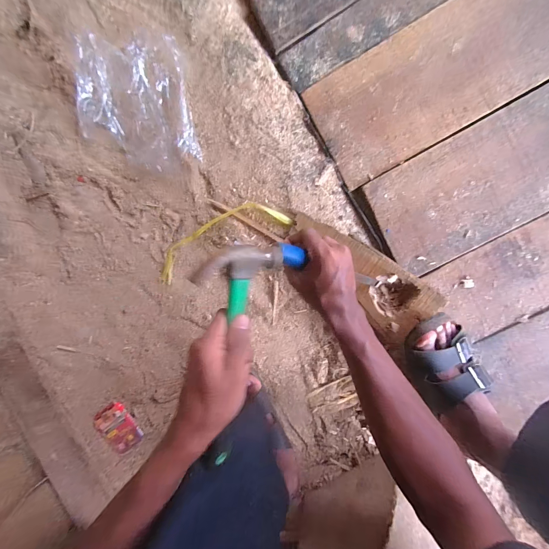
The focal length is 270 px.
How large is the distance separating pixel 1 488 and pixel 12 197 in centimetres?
55.0

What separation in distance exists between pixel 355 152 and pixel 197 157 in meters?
0.282

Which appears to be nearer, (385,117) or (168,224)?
(385,117)

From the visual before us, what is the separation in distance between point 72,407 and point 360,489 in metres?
0.589

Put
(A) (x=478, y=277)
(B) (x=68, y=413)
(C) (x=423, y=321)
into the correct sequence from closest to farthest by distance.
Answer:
(C) (x=423, y=321) < (A) (x=478, y=277) < (B) (x=68, y=413)

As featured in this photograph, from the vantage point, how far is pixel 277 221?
50.3cm

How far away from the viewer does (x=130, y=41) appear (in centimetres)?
48.0

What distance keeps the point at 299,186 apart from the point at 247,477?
0.455 m

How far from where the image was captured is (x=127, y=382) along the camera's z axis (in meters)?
0.571

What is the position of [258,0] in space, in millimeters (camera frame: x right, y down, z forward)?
(-26, -450, 449)

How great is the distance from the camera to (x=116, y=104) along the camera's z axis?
0.500 metres

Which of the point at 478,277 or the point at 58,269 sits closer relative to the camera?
the point at 478,277

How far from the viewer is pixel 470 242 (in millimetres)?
471

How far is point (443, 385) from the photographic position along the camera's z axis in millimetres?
430

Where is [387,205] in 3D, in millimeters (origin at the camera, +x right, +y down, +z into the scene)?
(193, -119, 470)

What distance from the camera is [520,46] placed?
0.431 metres

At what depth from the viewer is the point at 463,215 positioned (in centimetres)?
46.7

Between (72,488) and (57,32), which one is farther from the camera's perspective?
(72,488)

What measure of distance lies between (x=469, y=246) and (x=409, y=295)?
14.8cm

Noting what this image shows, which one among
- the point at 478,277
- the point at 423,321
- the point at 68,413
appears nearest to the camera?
the point at 423,321

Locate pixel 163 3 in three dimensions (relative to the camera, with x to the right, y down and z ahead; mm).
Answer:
(-190, -463, 467)

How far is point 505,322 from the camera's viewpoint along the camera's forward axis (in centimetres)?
48.1

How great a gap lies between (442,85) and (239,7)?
1.202ft
